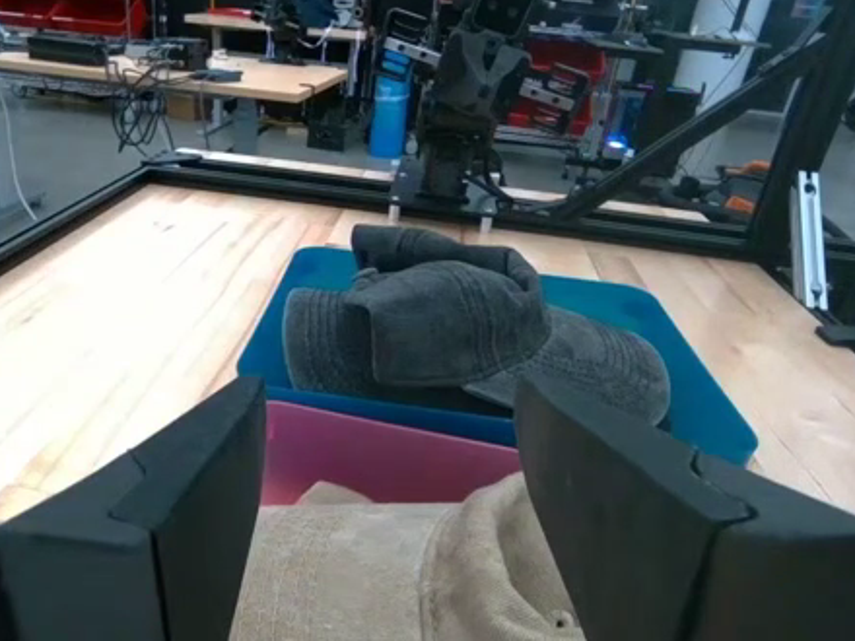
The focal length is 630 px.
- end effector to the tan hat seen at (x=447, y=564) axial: 8.5 centimeters
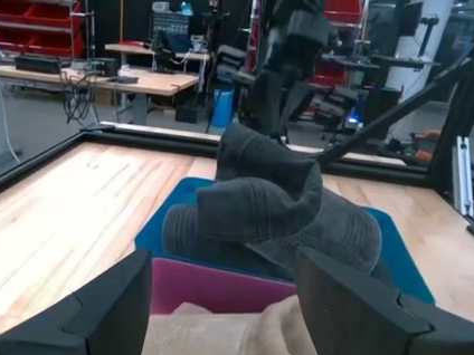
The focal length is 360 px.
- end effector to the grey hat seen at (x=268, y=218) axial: 22.7 centimeters
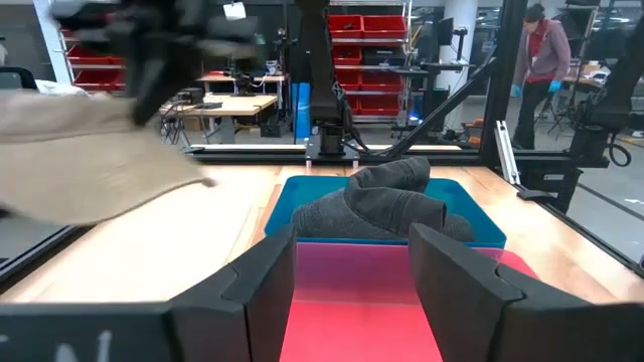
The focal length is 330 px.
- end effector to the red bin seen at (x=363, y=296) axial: 19.0 centimeters
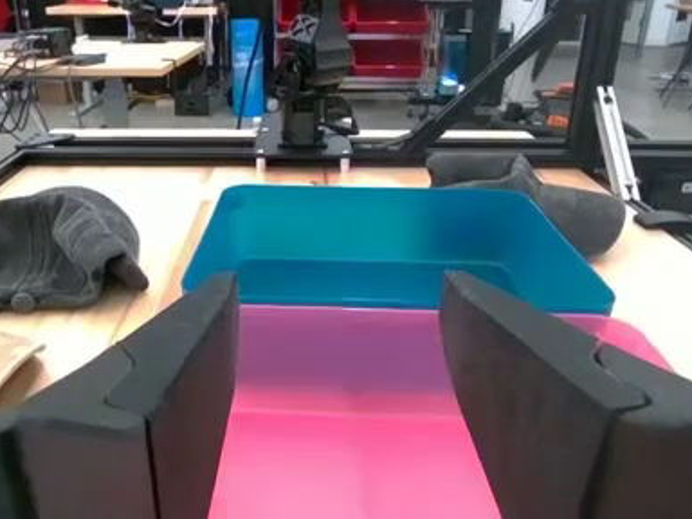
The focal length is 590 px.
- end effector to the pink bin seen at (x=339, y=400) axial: 19.1 centimeters
